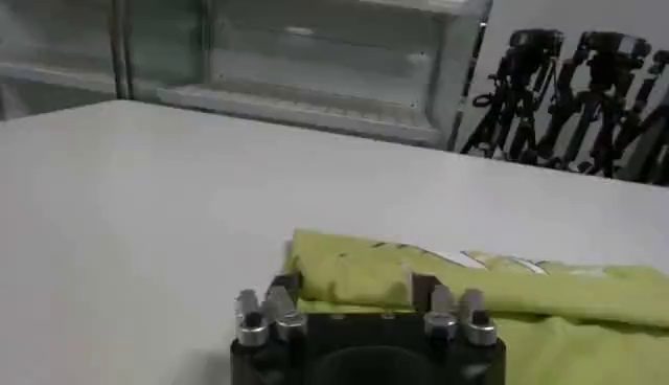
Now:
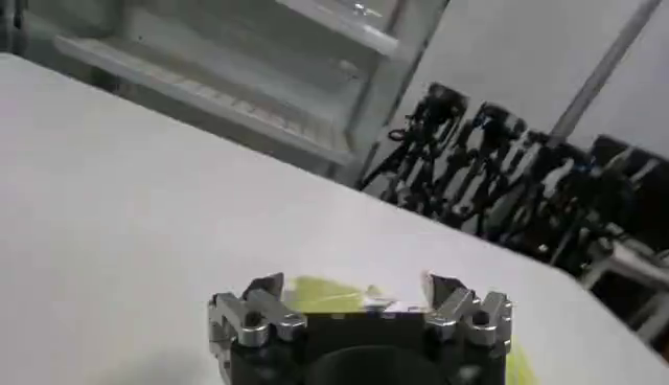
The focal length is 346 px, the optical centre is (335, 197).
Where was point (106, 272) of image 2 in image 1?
[203, 238]
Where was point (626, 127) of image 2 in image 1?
out of view
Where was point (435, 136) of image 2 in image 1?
[528, 88]
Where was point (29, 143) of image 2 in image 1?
[138, 154]
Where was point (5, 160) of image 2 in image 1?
[121, 167]
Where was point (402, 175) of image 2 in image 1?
[498, 140]
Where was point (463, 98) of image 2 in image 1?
[554, 34]
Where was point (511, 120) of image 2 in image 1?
[627, 45]
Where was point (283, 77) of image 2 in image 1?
[352, 74]
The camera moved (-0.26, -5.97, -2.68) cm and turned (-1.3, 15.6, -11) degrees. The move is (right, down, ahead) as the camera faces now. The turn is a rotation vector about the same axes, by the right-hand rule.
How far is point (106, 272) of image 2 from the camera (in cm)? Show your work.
Match in image 1: (203, 238)
Lens distortion: small
Without the rotation = (203, 238) rotated by (1.3, -15.6, 11) degrees = (74, 196)
Disparity in y = 196 - 272 = -76 px
Pixels from centre = 196 - 197 = -1 px
Depth = (focal length * move down - pixels from centre * move ahead) / disparity = (346 * (-5.97) - (-1) * (-2.68)) / (-76) = (-2065.62 - 2.68) / (-76) = -2068.3 / (-76) = 27.2 cm
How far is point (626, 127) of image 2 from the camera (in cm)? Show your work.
Match in image 1: out of view, so can't triangulate
Estimated depth ≈ 184.6 cm
